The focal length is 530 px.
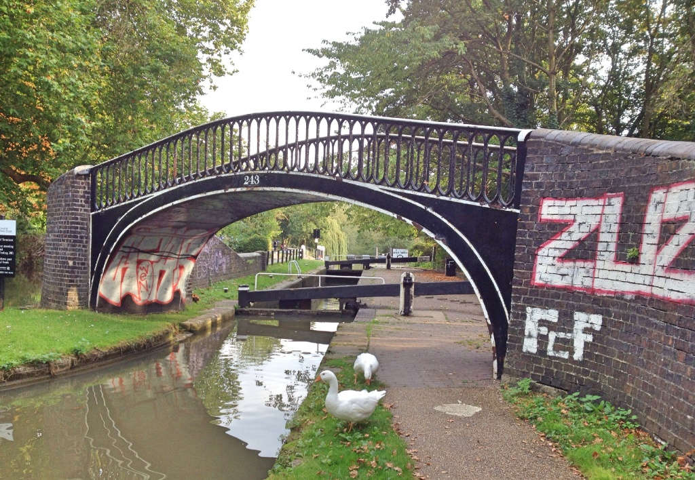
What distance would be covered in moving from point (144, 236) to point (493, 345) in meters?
8.13

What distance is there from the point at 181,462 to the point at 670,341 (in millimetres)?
4724

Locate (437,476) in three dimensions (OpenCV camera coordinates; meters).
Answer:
(0.69, 1.82, 4.10)

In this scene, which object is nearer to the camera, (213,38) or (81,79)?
(81,79)

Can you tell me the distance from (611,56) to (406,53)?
6.49 m

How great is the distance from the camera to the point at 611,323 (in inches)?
212

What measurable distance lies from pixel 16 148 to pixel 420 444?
13.4 m

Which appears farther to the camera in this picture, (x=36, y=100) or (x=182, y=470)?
(x=36, y=100)

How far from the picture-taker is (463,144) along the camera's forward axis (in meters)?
7.62

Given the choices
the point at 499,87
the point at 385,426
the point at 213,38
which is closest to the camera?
the point at 385,426

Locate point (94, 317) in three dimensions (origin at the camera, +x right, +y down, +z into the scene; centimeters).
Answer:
(-515, 158, 1089)

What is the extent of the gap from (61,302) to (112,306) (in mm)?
1029

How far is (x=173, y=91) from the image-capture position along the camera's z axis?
683 inches

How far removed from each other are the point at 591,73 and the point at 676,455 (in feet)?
48.8

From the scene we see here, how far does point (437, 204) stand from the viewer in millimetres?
7559

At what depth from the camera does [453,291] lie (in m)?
12.2

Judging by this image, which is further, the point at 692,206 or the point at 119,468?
the point at 119,468

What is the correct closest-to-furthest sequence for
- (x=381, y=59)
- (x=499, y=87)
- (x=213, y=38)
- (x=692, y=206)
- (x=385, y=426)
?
(x=692, y=206) < (x=385, y=426) < (x=381, y=59) < (x=499, y=87) < (x=213, y=38)

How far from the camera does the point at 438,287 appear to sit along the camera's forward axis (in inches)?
480

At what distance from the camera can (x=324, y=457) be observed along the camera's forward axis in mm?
4516

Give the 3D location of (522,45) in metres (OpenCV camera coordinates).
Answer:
(5.30, -5.87, 16.14)

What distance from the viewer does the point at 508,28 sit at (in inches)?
602

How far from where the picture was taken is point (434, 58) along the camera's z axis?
13812 mm
